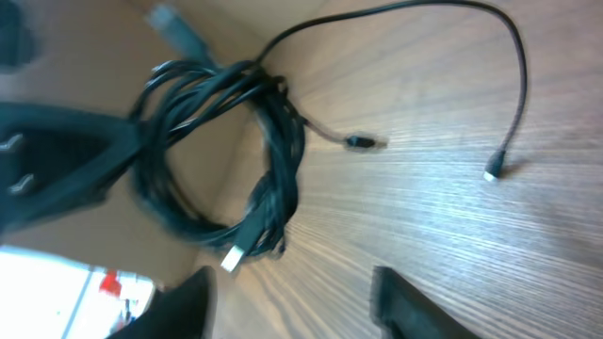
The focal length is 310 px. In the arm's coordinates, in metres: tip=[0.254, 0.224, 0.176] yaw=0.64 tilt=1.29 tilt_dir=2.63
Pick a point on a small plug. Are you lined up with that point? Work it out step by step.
Small plug: pixel (493, 170)
Going straight down, the gripper lands at: (554, 337)
Gap right in the image ≈ 0.009 m, after correcting for the viewing angle (in raw pixels, the point is left of the landing spot)
Gap up in the image ≈ 0.119 m
Image right, in the arm's axes = (cos(yaw), sin(yaw)) = (cos(0.64), sin(0.64)) = (0.802, 0.597)
Image up, in the arm's axes = (-sin(yaw), cos(yaw)) = (-0.597, 0.802)
Move = gap right × image right + gap up × image up = 0.009 × (0.802, 0.597) + 0.119 × (-0.597, 0.802) = (-0.064, 0.101) m
Target = tip + move = (0.254, 0.224) + (-0.064, 0.101) = (0.190, 0.325) m
Length of the move = √((-0.064)² + 0.101²) = 0.120 m
Lined up (within 0.02 m)? 0.120 ≥ 0.02, so no
